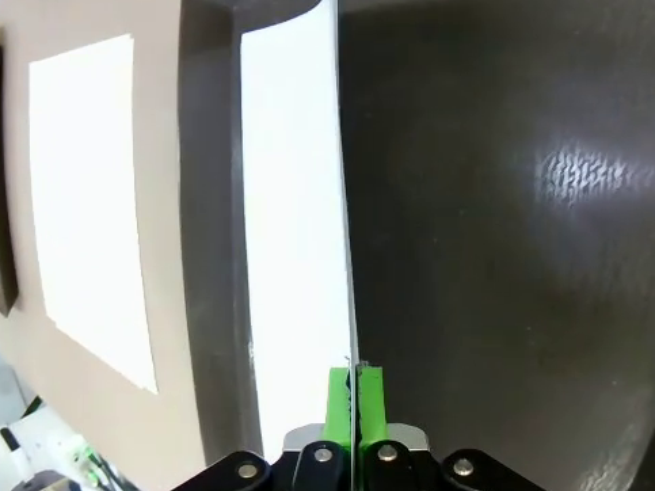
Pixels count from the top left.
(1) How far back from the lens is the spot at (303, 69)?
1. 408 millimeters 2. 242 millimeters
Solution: 2. 242 millimeters
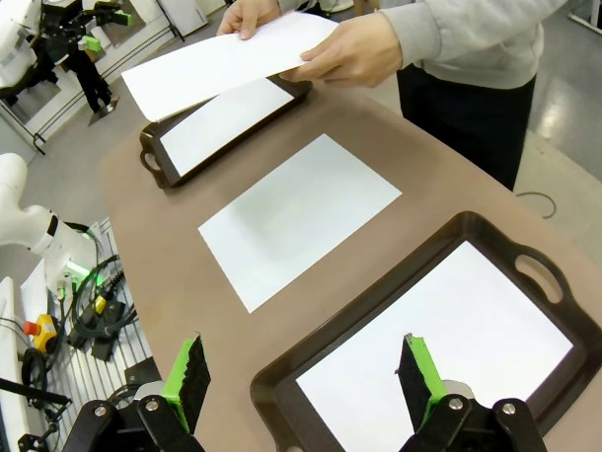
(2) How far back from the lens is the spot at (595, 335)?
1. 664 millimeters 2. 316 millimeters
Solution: 2. 316 millimeters
